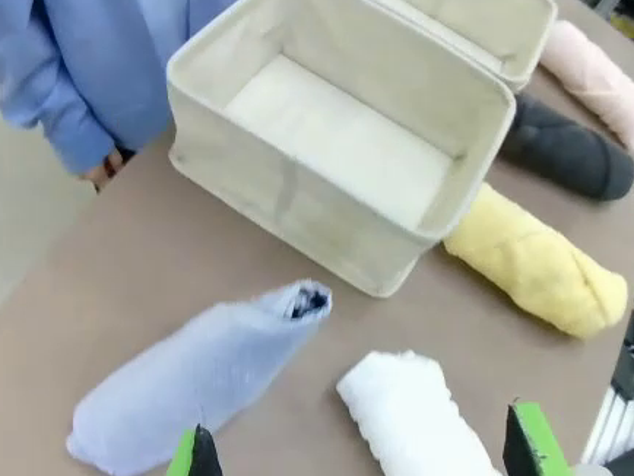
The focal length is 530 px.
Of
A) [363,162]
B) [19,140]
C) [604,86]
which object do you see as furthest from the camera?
[19,140]

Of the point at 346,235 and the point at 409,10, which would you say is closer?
the point at 346,235

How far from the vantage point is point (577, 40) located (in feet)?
2.245

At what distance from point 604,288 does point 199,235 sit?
426 mm

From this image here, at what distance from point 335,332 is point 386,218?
0.149m

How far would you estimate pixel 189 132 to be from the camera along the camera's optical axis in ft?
1.556

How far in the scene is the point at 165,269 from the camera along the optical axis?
1.619ft

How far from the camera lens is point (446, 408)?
43.7 centimetres

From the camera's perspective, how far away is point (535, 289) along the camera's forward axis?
0.520m

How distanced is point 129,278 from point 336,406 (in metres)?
0.232

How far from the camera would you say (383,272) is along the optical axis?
48.5 cm

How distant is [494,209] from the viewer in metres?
0.518

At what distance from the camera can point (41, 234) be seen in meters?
1.347

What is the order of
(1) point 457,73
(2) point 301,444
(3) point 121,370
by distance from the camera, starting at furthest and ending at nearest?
(1) point 457,73, (2) point 301,444, (3) point 121,370

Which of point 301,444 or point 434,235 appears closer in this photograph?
point 434,235

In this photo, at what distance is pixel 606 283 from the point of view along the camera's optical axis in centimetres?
50.9

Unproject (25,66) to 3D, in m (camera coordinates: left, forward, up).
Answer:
(0.346, 0.545, 0.212)

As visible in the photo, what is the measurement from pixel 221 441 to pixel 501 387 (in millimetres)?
294

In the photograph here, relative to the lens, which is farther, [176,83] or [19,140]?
[19,140]

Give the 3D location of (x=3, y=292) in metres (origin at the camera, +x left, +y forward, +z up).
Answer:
(0.849, 1.254, -0.136)

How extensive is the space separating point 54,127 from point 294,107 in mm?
315

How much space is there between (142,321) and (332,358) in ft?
0.600

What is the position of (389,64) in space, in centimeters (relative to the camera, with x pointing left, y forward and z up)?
(-8.0, 56.1, 19.2)
